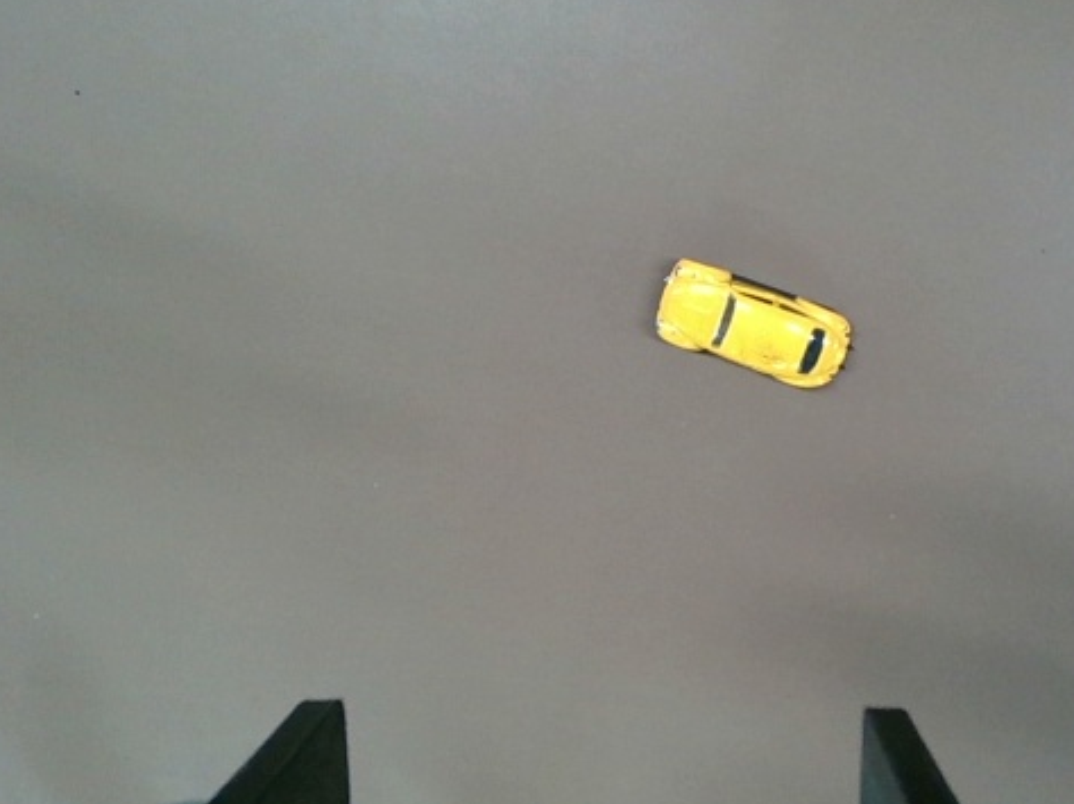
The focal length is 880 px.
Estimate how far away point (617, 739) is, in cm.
57.0
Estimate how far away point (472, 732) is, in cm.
58.1
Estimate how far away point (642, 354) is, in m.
0.51
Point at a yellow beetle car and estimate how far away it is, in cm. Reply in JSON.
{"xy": [737, 318], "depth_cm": 46.8}
